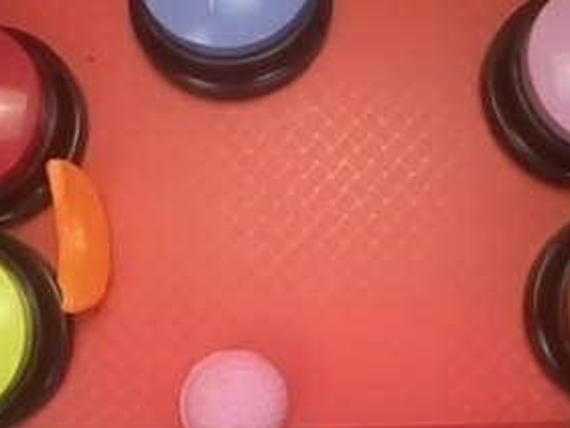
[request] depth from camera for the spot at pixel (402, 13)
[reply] Estimated at 0.302 m.
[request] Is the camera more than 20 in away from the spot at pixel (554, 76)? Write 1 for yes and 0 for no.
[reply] 0
